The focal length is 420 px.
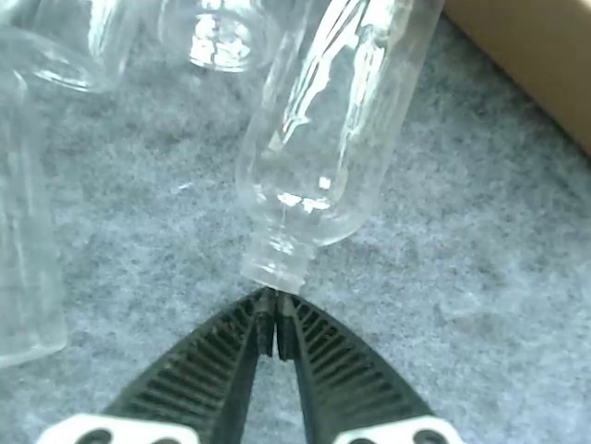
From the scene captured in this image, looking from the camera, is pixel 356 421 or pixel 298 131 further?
pixel 298 131

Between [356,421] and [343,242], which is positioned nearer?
[356,421]

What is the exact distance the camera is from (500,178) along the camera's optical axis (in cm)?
14.1

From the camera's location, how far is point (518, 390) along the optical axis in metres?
0.13

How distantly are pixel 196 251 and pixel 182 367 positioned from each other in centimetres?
4.4

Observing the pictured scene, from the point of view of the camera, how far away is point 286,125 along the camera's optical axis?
0.15 metres

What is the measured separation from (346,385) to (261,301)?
0.138 feet

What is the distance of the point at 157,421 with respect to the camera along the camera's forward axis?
0.289 ft

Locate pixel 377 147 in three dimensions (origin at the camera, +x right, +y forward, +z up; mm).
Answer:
(25, 145, 26)

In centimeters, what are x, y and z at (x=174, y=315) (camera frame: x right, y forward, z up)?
(-4.3, 13.7, -3.1)

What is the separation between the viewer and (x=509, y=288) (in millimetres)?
135

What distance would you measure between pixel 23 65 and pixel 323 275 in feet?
0.44

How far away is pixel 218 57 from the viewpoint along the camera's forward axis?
14.9 centimetres

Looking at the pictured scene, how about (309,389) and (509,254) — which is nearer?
(309,389)

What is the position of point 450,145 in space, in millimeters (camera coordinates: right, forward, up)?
(49, 143, 26)

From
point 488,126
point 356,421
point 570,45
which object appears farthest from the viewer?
point 488,126

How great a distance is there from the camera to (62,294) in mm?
139

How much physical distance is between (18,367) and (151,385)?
6.9 cm

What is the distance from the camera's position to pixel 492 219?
0.14 meters

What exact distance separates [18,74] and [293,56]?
101 millimetres

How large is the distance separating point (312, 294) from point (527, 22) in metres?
0.11

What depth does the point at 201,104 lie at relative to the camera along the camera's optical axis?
0.15 meters

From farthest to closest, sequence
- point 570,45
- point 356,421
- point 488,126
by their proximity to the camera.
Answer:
1. point 488,126
2. point 570,45
3. point 356,421
